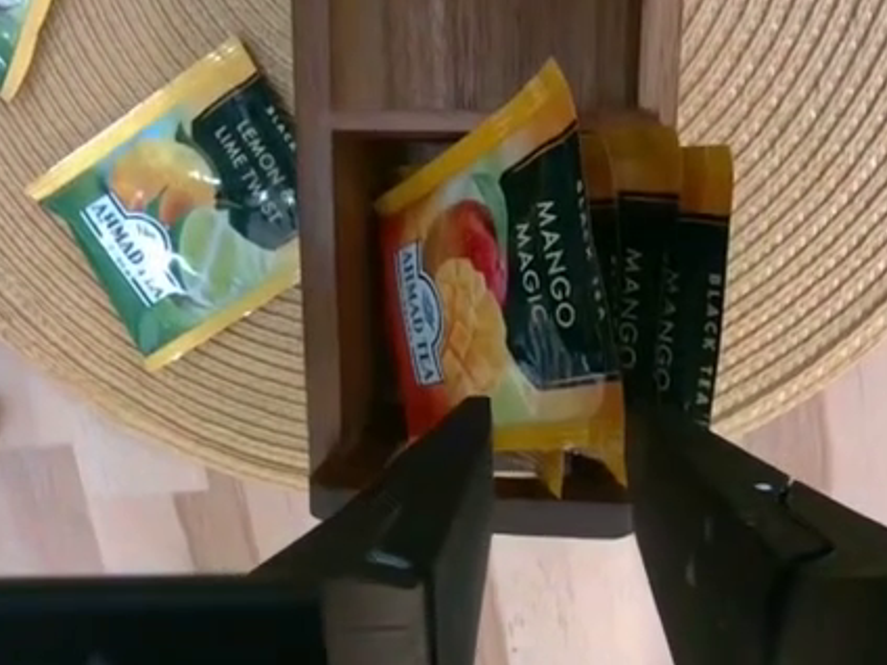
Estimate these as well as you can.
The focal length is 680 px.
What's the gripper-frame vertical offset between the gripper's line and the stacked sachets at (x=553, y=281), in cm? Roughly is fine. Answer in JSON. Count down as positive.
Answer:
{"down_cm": -2}
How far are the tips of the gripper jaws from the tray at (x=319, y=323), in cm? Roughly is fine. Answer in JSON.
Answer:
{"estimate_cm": 6}
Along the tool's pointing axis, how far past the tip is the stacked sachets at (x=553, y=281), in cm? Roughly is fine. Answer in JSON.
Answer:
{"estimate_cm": 2}
